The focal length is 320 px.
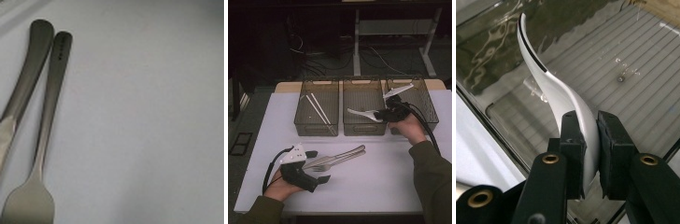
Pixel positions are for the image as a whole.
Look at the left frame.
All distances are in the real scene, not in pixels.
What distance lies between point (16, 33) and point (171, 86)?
4.74 inches

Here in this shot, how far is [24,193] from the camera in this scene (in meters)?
0.15

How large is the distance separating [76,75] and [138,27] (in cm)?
8.7

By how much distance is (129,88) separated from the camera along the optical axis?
22.2 cm

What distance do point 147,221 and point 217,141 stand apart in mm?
75

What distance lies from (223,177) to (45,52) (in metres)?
0.14

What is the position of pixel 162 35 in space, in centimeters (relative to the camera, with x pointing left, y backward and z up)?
(-4.1, -27.6, 6.4)

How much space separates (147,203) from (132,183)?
1.3cm

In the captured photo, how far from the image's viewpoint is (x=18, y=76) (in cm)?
20.6

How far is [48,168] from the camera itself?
16.5cm

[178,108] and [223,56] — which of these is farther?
[223,56]

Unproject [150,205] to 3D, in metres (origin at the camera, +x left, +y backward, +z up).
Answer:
(-0.019, -0.165, -0.047)

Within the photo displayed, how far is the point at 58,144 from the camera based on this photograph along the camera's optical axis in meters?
0.18

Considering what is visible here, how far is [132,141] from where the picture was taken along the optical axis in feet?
0.62

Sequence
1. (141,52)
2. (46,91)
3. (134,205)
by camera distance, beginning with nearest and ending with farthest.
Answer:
(134,205) < (46,91) < (141,52)

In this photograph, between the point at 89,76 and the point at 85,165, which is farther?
the point at 89,76

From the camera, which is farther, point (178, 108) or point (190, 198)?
point (178, 108)

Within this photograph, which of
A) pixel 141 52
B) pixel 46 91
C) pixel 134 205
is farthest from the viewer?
pixel 141 52

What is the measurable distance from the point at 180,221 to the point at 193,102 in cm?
8.9

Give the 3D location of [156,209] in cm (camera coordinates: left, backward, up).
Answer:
(-2.1, -16.4, -4.9)

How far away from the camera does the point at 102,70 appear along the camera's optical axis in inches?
9.01

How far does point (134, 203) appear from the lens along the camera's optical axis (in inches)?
6.41

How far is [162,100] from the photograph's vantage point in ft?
0.72
